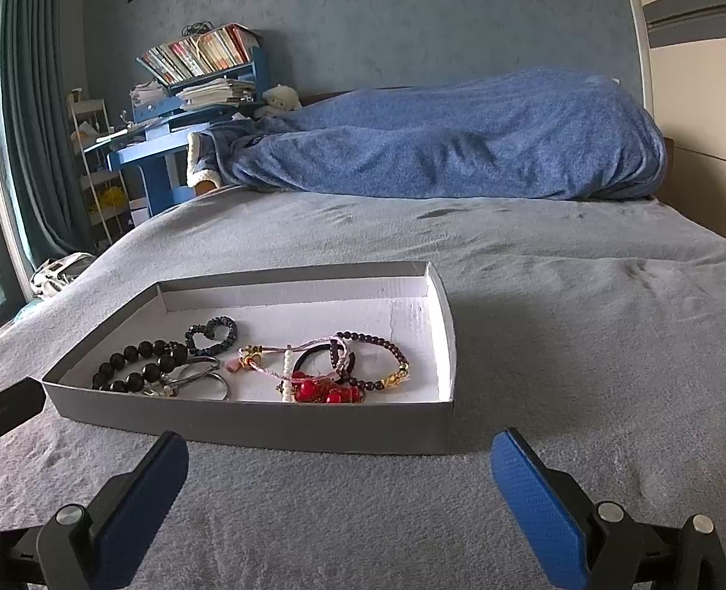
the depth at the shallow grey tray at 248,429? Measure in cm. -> about 18.9cm
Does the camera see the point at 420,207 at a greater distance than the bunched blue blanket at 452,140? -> no
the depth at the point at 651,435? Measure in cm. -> about 16.7cm
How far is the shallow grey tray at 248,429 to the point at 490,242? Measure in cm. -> about 43.0cm
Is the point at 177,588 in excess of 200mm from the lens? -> no
